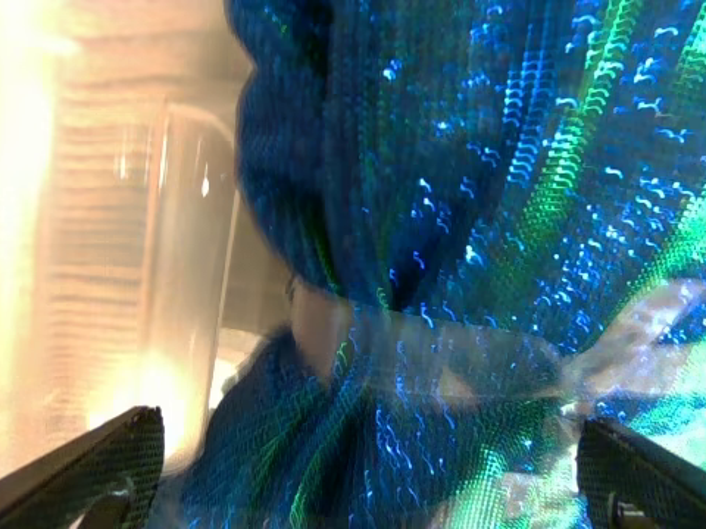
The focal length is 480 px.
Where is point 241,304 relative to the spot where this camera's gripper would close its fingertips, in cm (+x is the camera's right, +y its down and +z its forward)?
(-5.3, -1.6, 12.1)

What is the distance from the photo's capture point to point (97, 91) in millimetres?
186

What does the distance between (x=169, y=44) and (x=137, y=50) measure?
1.2 centimetres

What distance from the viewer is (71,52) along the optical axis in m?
0.181

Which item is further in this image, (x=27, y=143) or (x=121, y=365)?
(x=121, y=365)

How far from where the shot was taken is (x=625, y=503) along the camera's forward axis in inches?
3.13

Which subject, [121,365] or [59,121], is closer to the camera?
[59,121]

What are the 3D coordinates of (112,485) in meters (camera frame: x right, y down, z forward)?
(-0.040, 0.037, 0.082)

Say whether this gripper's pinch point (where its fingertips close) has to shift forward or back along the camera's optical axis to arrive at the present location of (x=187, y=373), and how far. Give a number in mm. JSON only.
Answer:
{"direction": "forward", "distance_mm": 128}

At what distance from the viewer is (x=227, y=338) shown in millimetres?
220

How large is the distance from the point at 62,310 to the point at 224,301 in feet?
0.223

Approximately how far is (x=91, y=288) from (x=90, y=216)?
3.1 centimetres

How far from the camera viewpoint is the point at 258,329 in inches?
8.68

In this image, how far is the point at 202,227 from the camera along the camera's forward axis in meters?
0.205

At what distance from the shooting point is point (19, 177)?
0.630 feet

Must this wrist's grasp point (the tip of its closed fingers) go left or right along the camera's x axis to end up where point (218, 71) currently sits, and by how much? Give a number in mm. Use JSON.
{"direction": "left", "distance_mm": 56}

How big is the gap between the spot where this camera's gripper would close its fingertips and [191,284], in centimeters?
14.0

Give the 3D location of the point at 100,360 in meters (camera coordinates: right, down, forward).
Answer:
(-0.113, 0.043, 0.218)

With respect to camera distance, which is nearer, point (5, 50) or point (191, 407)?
point (5, 50)

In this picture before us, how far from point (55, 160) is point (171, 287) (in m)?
0.066

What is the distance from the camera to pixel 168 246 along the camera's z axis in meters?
0.205

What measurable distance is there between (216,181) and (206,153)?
0.038ft

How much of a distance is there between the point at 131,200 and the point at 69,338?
0.069 meters

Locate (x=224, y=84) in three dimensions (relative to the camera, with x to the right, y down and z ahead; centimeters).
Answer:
(-5.0, -7.0, 18.9)

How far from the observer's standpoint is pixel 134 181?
0.197 meters
